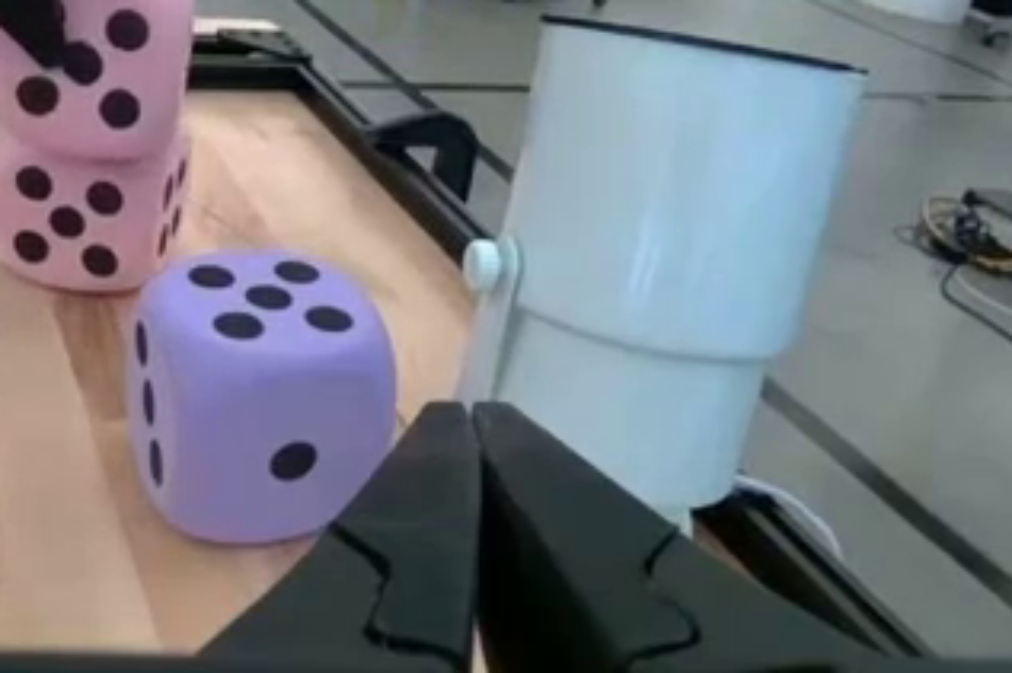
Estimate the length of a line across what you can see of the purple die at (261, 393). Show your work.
Physical size ≈ 10.4 cm
Edge pixels: (261, 253), (261, 540)
Size in pixels = 540 − 253 = 287 px
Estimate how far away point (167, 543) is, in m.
0.367
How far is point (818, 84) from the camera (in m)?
0.305
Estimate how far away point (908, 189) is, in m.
3.411
